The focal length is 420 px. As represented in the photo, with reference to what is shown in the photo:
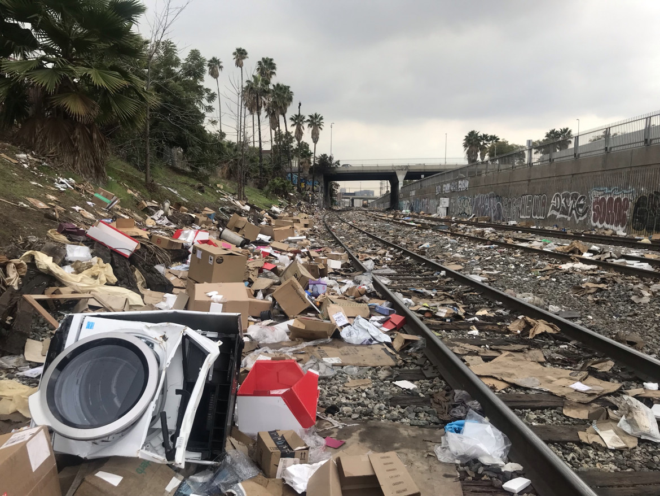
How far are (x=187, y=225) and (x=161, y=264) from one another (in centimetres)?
565

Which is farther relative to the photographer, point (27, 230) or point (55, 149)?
point (55, 149)

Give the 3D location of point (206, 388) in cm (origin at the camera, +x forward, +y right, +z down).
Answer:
(253, -74, 84)

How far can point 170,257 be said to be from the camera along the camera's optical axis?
845 centimetres

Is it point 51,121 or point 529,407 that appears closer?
point 529,407

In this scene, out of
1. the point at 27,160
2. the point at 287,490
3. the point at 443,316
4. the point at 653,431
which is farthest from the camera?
the point at 27,160

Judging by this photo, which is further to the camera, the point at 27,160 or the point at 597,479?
the point at 27,160

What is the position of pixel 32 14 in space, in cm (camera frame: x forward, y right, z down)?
(898, -629, -492)

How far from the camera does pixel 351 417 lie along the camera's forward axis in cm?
342

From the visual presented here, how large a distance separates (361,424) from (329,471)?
1.09 m

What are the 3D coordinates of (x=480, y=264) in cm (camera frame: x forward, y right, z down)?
(1090, 386, 43)

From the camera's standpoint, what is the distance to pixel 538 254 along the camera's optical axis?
37.3ft

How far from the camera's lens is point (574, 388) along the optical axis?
3.82 m

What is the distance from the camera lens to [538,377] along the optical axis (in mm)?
4105

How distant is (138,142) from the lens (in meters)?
19.5

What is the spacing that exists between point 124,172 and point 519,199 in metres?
20.8

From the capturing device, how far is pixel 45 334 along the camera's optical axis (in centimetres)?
457

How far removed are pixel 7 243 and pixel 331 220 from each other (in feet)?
94.4

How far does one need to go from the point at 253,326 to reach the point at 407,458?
113 inches

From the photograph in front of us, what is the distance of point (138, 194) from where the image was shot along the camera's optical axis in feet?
47.5

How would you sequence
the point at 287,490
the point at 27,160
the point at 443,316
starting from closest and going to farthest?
the point at 287,490
the point at 443,316
the point at 27,160

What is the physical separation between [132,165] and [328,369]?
19.4 metres

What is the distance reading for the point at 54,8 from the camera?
361 inches
